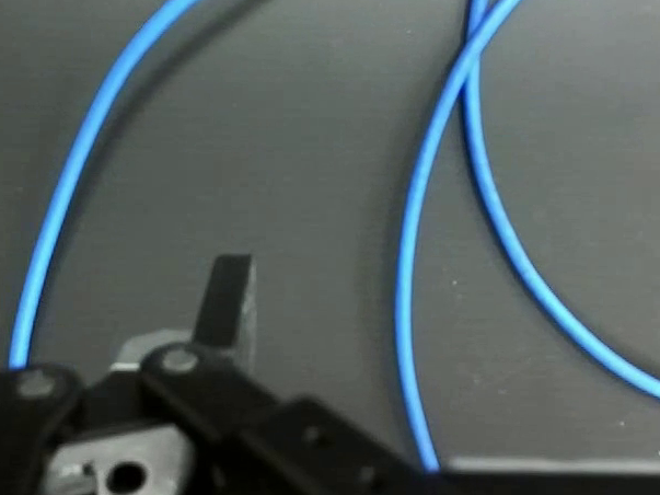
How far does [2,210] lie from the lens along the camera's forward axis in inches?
11.24

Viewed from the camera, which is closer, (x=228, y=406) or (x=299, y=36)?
(x=228, y=406)

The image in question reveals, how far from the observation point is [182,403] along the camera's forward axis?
10.6cm

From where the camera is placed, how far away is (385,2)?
277 mm

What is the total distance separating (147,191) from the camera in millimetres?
286

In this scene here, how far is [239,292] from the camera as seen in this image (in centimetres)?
13.8

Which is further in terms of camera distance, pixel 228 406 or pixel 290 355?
pixel 290 355

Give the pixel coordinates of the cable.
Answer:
[405,262]

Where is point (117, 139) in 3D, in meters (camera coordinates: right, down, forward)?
(-0.075, -0.038, 0.282)

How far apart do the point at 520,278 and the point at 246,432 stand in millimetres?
219

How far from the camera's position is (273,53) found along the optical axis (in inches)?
10.97

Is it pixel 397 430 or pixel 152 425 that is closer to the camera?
pixel 152 425

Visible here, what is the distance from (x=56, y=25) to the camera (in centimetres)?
27.4

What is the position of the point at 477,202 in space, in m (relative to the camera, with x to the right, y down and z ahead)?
(0.053, -0.017, 0.291)

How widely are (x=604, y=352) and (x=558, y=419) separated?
0.104 feet

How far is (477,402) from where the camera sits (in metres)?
0.30

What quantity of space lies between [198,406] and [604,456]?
24.6 cm

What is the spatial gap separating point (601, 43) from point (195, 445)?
23.3cm
